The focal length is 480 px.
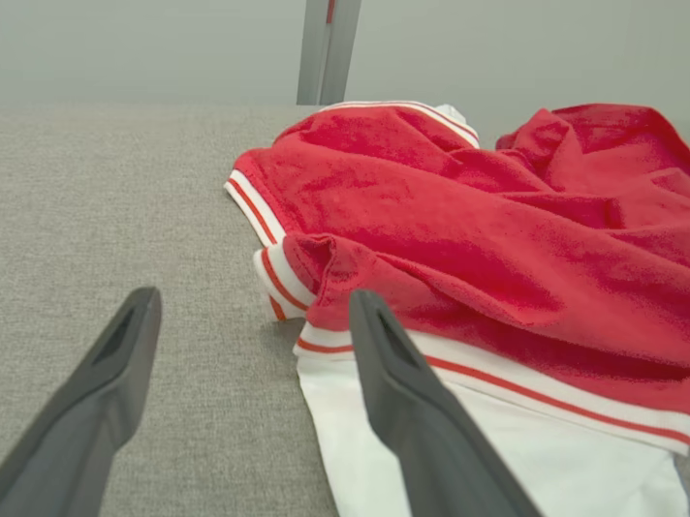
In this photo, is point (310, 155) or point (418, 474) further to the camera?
point (310, 155)

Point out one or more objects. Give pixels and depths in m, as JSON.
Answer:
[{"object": "garment", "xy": [542, 237], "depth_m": 0.227}]

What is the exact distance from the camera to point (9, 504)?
0.168 feet

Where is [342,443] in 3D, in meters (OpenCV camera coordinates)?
(-0.001, 0.067, 0.171)

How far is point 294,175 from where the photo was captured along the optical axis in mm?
271

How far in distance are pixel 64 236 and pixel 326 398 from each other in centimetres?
16.5

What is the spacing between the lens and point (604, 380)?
218 millimetres

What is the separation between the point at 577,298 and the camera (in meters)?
0.21

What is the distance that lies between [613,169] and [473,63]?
1.689 ft

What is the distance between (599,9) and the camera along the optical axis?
815 millimetres

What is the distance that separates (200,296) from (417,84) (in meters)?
0.68

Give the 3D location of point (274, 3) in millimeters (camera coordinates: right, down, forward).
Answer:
(-98, -359, 670)

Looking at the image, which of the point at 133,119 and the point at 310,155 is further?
the point at 133,119

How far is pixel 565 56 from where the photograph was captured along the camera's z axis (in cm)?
84.6

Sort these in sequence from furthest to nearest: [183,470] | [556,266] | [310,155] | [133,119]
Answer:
[133,119] > [310,155] > [556,266] > [183,470]

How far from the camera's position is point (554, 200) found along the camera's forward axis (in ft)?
0.88

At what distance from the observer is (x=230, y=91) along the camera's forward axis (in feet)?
2.37

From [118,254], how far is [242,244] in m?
0.07
